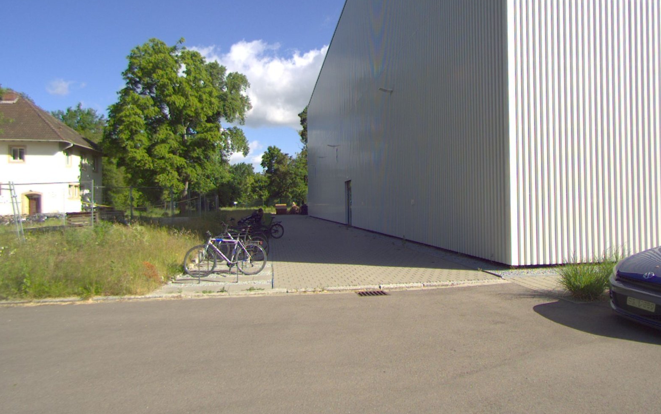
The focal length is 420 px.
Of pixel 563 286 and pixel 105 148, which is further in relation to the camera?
pixel 105 148

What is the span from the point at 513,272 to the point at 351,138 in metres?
18.3

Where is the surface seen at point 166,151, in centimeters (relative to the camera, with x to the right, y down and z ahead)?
(-1615, -526, 4163)

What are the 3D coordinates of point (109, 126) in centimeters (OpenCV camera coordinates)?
(-2342, -823, 4492)

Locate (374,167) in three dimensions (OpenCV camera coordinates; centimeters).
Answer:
(215, -185, 2005)

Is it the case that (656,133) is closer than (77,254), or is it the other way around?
(77,254)

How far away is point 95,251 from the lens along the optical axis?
342 inches

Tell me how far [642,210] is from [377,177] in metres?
11.4

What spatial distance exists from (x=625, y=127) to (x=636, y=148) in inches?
20.1

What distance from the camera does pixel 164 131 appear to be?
136ft

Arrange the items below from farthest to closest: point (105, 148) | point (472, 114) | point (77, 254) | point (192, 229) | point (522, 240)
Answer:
point (105, 148) > point (192, 229) > point (472, 114) > point (522, 240) > point (77, 254)

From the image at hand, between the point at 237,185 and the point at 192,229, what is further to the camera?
the point at 237,185

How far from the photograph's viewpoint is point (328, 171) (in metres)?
36.0

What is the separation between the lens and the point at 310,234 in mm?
20095

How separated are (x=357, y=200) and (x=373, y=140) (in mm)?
4992

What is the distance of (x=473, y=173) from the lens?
33.9ft

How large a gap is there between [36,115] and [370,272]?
4456cm

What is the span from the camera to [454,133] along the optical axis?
1142 centimetres

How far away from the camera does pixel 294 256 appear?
1209 cm

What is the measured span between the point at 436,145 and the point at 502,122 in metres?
3.77

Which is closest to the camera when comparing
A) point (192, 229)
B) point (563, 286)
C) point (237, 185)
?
point (563, 286)

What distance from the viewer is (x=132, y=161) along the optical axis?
137ft

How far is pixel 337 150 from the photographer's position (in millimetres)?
30957
